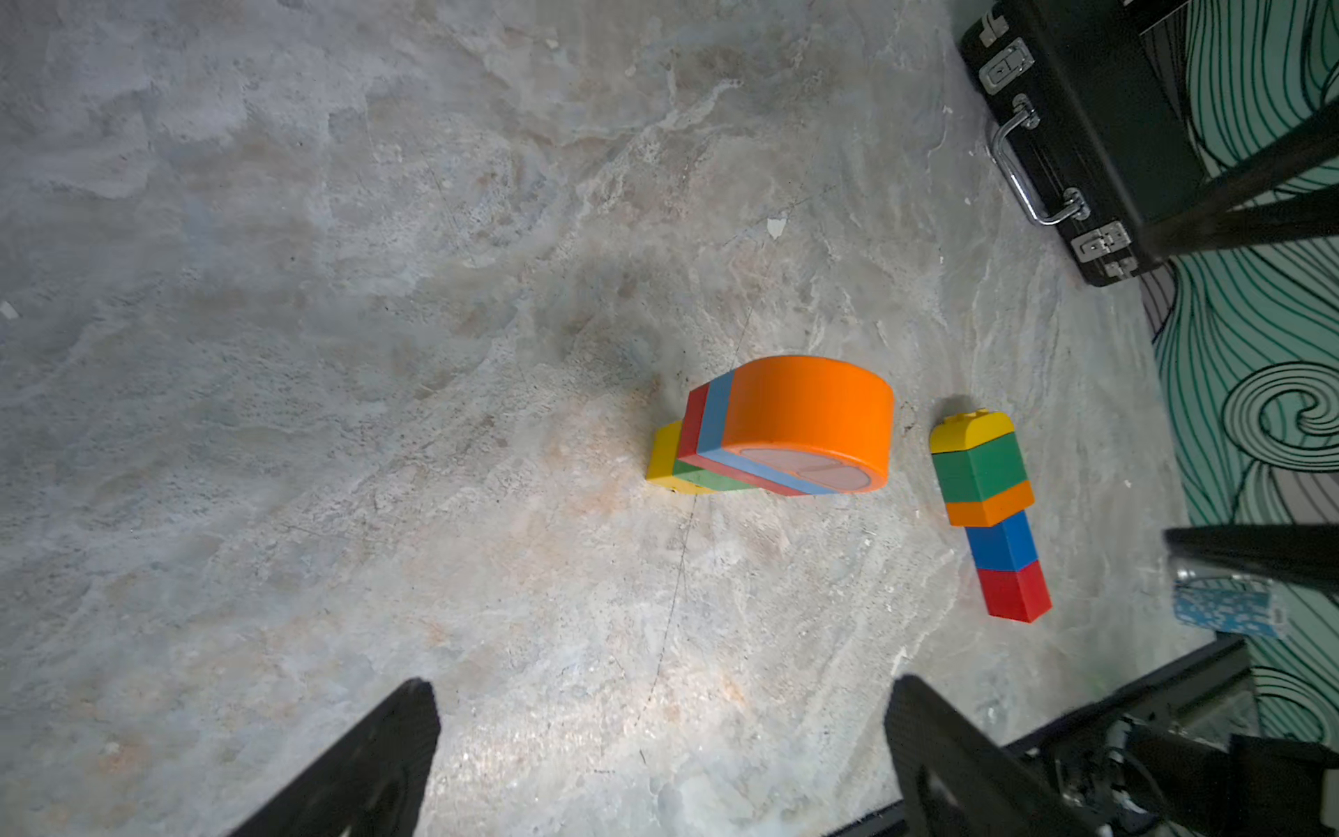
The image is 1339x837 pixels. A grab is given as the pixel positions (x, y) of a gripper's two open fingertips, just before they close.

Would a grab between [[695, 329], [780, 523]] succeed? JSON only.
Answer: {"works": false, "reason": "slips"}

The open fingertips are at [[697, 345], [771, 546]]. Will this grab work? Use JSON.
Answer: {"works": false, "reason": "slips"}

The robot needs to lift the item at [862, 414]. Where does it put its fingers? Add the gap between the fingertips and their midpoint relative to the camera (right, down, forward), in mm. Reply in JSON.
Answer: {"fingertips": [[784, 515], [801, 340]], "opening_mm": 67, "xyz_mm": [51, -1, 182]}

